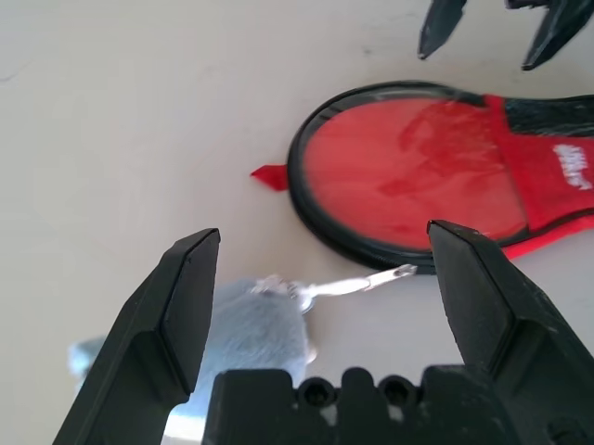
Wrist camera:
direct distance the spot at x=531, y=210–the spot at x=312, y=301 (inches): 6.2
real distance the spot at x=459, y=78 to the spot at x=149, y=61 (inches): 12.3
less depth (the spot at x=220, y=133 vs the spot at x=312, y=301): spot at x=312, y=301
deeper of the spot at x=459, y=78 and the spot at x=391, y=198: spot at x=459, y=78
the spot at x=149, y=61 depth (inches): 14.9
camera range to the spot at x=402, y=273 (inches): 8.9
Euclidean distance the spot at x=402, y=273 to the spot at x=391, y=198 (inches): 2.2
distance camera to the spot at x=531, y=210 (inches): 9.5
